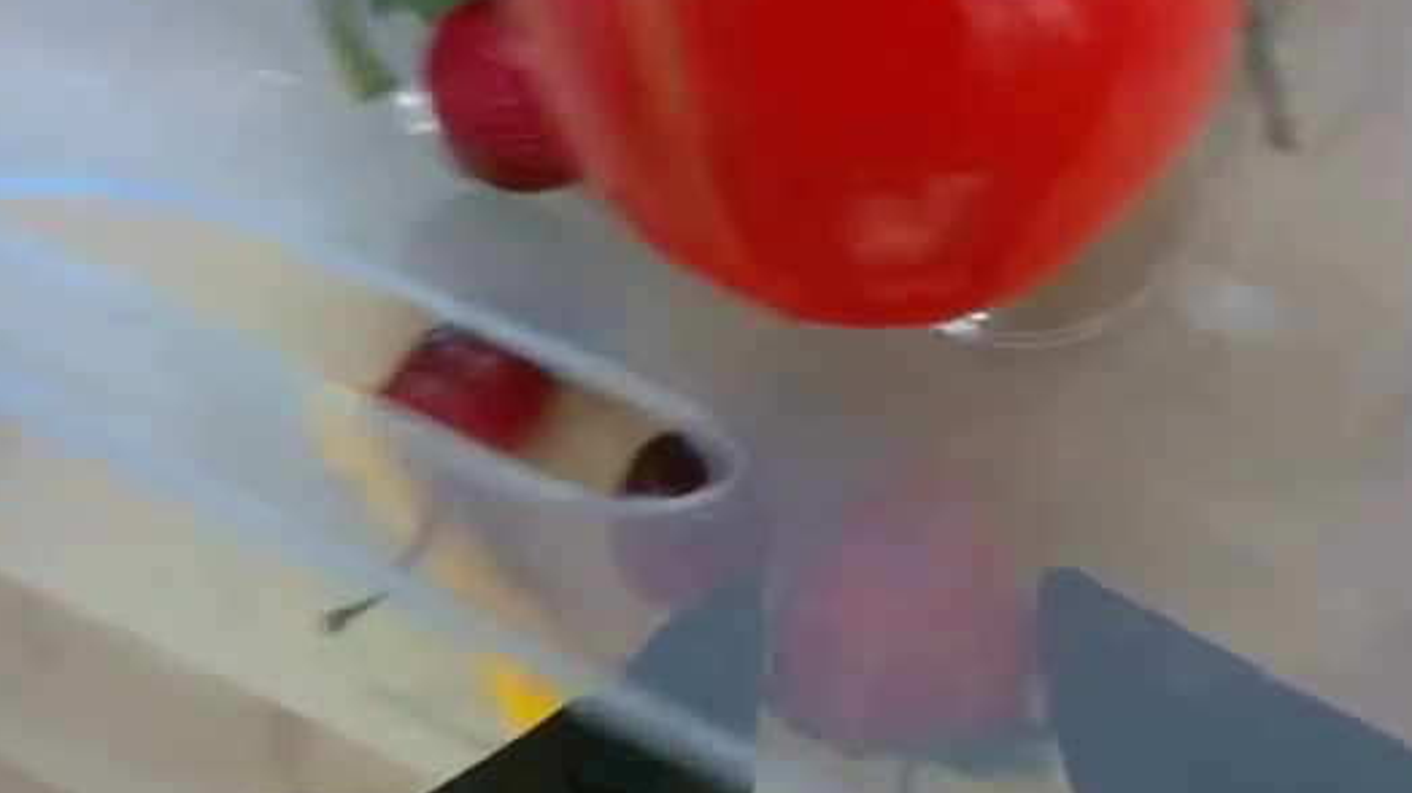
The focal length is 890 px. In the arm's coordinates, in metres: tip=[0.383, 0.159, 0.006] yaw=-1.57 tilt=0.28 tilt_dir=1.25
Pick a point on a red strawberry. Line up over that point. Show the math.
Red strawberry: pixel (894, 619)
Where the gripper would land: (940, 574)
Error right in the picture ≈ -0.006 m
Error up in the picture ≈ -0.008 m
Picture right, in the arm's axes = (cos(yaw), sin(yaw)) = (cos(-1.57), sin(-1.57)) = (0.001, -1.000)
Picture up, in the arm's axes = (-sin(yaw), cos(yaw)) = (1.000, 0.001)
Move = error right × picture right + error up × picture up = -0.006 × (0.001, -1.000) + (-0.008) × (1.000, 0.001) = (-0.008, 0.006) m
New position = tip + move = (0.383, 0.159) + (-0.008, 0.006) = (0.375, 0.165) m
Length of the move = √((-0.008)² + 0.006²) = 0.010 m
Lined up to begin with (within 0.02 m)? 0.010 < 0.02, so yes
